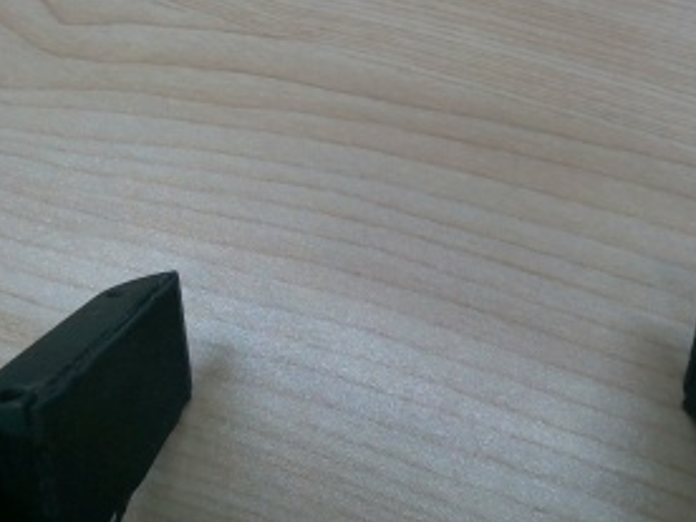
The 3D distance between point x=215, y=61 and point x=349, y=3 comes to 3.9 centimetres.
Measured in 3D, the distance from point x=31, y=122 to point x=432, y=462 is 11.9 centimetres.
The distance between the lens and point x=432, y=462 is 9.5 centimetres.
